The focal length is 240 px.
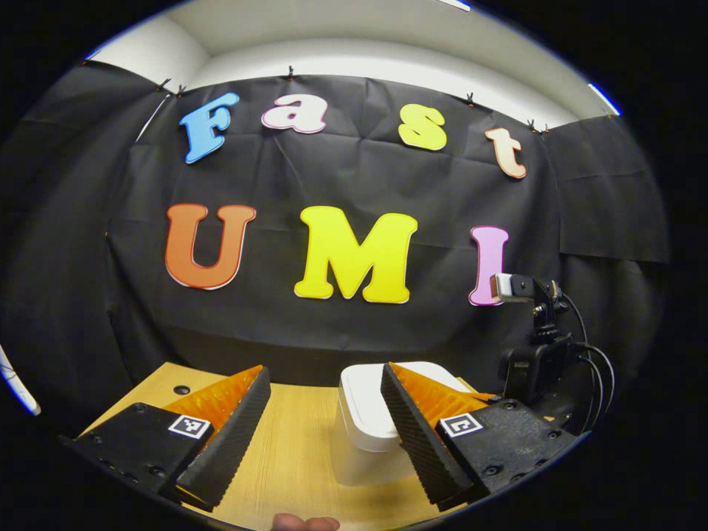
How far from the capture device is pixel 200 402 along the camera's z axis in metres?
0.07

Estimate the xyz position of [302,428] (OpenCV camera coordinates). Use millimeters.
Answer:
(-119, 480, 464)

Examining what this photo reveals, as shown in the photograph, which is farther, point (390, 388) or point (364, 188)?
point (364, 188)

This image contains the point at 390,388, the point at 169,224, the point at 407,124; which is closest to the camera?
the point at 390,388

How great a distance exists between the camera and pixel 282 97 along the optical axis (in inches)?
23.79

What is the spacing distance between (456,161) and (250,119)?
72.6cm

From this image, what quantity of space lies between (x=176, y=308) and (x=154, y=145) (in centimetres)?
67.0

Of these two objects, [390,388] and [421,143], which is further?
[421,143]

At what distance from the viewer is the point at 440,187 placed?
72.4 centimetres

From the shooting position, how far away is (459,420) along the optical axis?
0.209ft

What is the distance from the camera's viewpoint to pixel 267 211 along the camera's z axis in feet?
2.07

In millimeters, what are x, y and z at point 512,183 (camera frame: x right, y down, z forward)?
(595, -342, 680)

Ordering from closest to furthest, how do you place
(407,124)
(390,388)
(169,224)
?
1. (390,388)
2. (169,224)
3. (407,124)

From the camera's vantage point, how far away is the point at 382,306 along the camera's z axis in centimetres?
72.0

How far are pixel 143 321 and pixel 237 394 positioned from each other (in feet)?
2.66

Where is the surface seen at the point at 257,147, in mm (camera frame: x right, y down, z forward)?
(-289, -422, 605)

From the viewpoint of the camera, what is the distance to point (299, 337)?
2.211 feet

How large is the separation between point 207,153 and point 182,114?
0.947 feet

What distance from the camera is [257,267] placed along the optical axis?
0.63 m

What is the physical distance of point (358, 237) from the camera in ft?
2.26

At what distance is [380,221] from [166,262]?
682mm

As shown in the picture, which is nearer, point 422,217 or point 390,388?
point 390,388

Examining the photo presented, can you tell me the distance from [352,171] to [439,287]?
0.48m
